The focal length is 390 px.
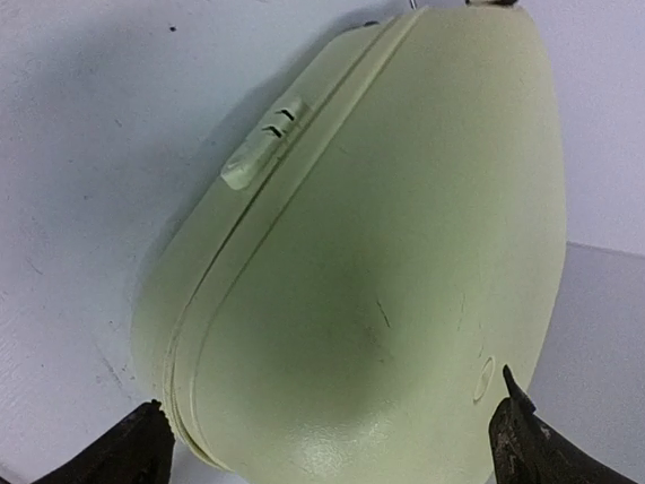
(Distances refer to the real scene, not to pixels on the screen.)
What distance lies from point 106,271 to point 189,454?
202 millimetres

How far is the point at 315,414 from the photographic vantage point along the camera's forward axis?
0.136 m

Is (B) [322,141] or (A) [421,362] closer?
(A) [421,362]

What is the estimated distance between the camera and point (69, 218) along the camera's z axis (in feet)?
0.744

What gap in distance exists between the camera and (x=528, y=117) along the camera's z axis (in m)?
0.205

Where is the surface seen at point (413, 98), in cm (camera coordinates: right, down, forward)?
(5.0, -7.8, 19.8)

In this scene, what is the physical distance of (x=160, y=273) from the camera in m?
0.230

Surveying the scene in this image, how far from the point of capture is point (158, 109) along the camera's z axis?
0.856ft

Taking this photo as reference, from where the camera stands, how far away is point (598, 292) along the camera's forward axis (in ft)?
1.651

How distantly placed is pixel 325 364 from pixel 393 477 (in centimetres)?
6.9

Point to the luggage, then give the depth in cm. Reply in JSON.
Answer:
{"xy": [391, 266], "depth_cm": 15.2}

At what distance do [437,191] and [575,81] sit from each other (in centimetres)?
44.9

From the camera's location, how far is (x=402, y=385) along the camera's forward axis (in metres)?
0.141

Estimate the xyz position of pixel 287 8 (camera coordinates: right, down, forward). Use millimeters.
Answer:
(-34, -224, 327)

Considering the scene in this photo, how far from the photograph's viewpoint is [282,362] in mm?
146

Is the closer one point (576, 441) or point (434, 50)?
point (434, 50)

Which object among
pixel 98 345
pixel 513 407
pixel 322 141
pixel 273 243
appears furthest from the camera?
pixel 98 345

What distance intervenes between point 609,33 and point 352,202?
1.547 ft
